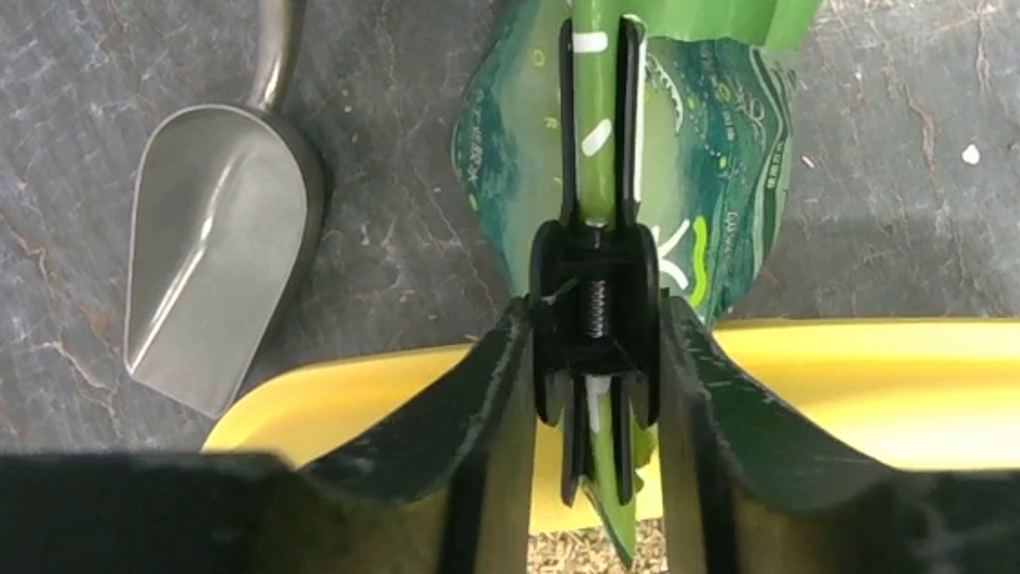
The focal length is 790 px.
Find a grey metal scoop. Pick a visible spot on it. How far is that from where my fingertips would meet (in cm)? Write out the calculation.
Where the fingertips would meet: at (600, 311), depth ≈ 14.9 cm
Grey metal scoop: at (231, 175), depth ≈ 36.2 cm
Forward = object depth - fingertip depth = 36.2 - 14.9 = 21.3 cm
Right of the fingertips ≈ -17.3 cm
Down from the fingertips ≈ -3.6 cm
Distance = sqrt(forward^2 + right^2 + down^2) = sqrt(21.3^2 + (-17.3)^2 + (-3.6)^2) = 27.7 cm
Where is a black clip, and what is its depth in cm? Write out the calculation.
Location: (594, 291)
Edges: (531, 264), (656, 260)
Size in pixels = sqrt((656 - 531)^2 + (264 - 260)^2) = 125 px
True size ≈ 2.2 cm
Depth = focal length * true size / size in pixels = 790 * 2.2 / 125 = 13.9 cm
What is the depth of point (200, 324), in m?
0.360
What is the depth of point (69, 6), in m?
0.375
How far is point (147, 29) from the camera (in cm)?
36.9
